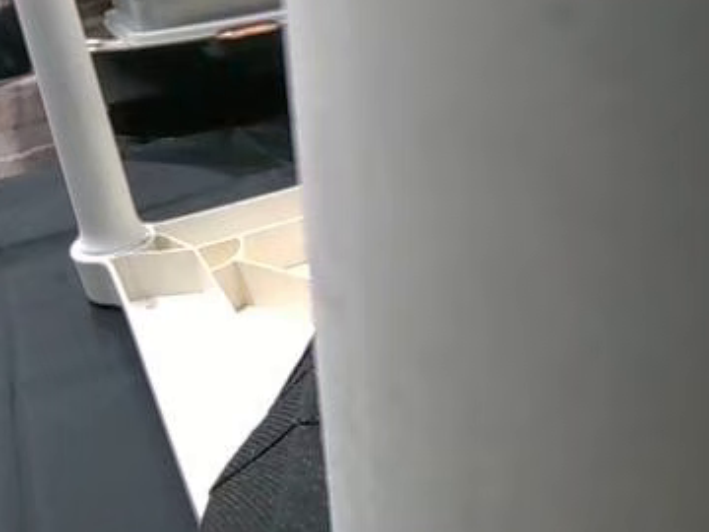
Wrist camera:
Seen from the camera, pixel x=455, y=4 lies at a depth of 3.7 cm.
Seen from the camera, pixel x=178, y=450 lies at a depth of 37.3 cm.
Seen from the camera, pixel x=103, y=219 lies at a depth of 54.3 cm.
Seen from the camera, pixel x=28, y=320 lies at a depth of 55.5 cm.
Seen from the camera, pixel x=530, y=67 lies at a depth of 3.7 cm.
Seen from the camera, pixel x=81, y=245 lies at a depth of 55.6 cm.
